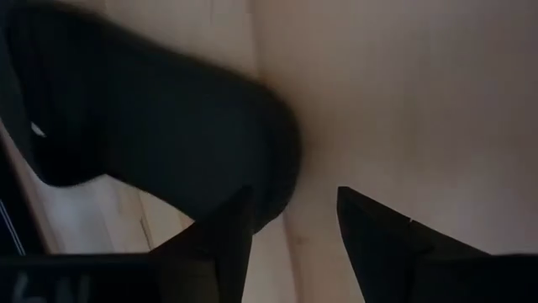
Tell me the along-axis distance from the gripper's tips to the black slide seen at (x=122, y=109). (Unit: cm) Roughly is fine.
Around 9 cm to go.

How far should the hand move laterally to line up with the black slide seen at (x=122, y=109) (cm)? Roughly is fine.
Something like 12 cm left.

